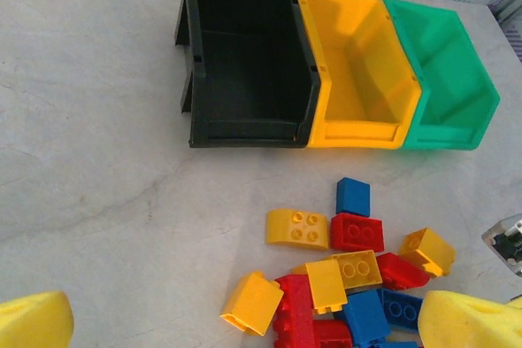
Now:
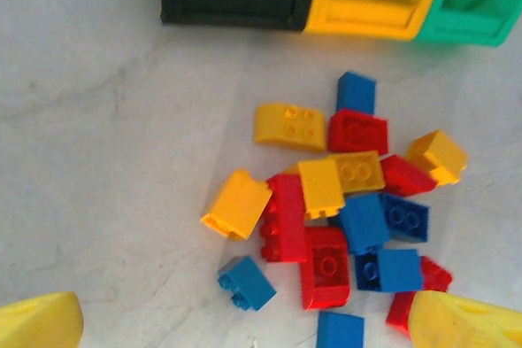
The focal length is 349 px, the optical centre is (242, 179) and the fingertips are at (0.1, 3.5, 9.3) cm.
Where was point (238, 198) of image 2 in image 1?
[254, 297]
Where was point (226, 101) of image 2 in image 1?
[241, 207]
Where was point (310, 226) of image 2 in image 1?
[318, 319]
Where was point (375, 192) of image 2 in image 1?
[374, 287]
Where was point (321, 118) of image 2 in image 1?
[324, 221]
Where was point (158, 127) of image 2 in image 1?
[184, 231]
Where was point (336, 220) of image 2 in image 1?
[341, 315]
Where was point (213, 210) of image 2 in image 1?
[233, 310]
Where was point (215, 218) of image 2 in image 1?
[234, 316]
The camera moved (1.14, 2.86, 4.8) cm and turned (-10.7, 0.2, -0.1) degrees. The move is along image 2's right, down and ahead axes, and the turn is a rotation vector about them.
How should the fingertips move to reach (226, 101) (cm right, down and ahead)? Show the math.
Same point in image 1: (241, 207)
Lens distortion: small
With the camera's turn undone = (241, 207) rotated by (10.7, -0.2, 0.1) degrees = (240, 142)
Disparity in y = 142 − 101 = 41 px
Pixels from centre = 142 − 179 = -37 px
Depth = (focal length × move down − pixels from centre × move ahead) ÷ disparity = (349 × 2.86 − (-37) × 4.8) ÷ 41 = (998.14 − (-177.6)) ÷ 41 = 1175.74 ÷ 41 = 28.7 cm
Right of the camera = (x − centre x) × depth ÷ focal length = (226 − 242) × 28.7 ÷ 349 = -1.3 cm
Down from the camera = (y − centre y) × depth ÷ focal length = (101 − 179) × 28.7 ÷ 349 = -6.4 cm
From the fingertips = (right, down, depth) − fingertips = (-1.3, -6.4, 28.7) − (0.1, 3.5, 9.3) = (-1.4, -9.9, 19.4) cm
Is that point where the fingertips would close? no
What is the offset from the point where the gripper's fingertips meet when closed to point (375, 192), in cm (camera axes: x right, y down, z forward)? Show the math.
Same point in image 1: (374, 287)
Lens distortion: small
With the camera's turn undone = (374, 287) rotated by (10.7, -0.2, 0.1) degrees = (367, 219)
Disparity in y = 219 − 192 = 27 px
Pixels from centre = 219 − 179 = 40 px
Depth = (focal length × move down − pixels from centre × move ahead) ÷ disparity = (349 × 2.86 − 40 × 4.8) ÷ 27 = (998.14 − 192) ÷ 27 = 806.14 ÷ 27 = 29.9 cm
Right of the camera = (x − centre x) × depth ÷ focal length = (375 − 242) × 29.9 ÷ 349 = 11.4 cm
Down from the camera = (y − centre y) × depth ÷ focal length = (192 − 179) × 29.9 ÷ 349 = 1.1 cm
From the fingertips = (right, down, depth) − fingertips = (11.4, 1.1, 29.9) − (0.1, 3.5, 9.3) = (11.3, -2.4, 20.6) cm
Is that point where the fingertips would close? no
